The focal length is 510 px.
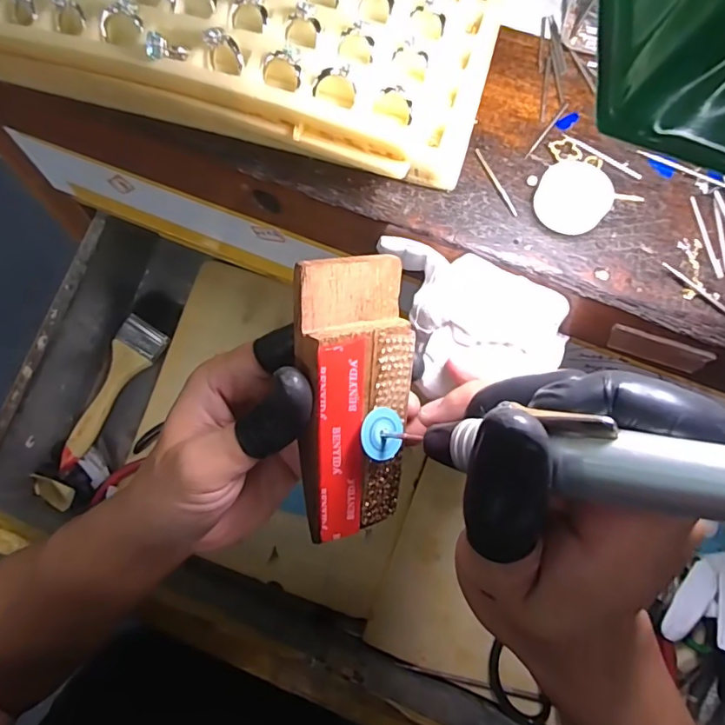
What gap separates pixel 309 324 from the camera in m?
0.206

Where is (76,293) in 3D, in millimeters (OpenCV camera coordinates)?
(-246, -59, 434)

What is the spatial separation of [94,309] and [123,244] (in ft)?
0.223

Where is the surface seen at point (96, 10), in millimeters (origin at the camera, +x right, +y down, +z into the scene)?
(-120, -159, 229)

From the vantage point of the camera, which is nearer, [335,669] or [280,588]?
[335,669]

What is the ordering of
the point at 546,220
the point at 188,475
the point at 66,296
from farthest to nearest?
the point at 66,296
the point at 546,220
the point at 188,475

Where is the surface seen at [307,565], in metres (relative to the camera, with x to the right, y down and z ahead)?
(-0.048, 0.178, 0.444)

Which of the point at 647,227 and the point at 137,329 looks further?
the point at 137,329

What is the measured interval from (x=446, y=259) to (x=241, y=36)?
0.438 feet

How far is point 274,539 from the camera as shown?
1.470ft

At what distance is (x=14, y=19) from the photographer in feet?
0.784

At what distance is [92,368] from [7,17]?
314mm

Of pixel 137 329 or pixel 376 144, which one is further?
pixel 137 329

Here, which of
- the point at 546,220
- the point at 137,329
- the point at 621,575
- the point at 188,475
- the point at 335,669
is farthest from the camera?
the point at 137,329

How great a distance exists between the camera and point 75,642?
0.323 meters

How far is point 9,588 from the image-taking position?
0.961 ft

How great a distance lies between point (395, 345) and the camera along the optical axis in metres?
0.214

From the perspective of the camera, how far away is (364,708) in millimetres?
348

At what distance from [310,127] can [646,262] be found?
0.164m

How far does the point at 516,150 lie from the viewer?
0.837 ft

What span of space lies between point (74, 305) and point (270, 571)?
0.286 meters

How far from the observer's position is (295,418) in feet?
0.684

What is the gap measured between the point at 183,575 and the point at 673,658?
395 mm
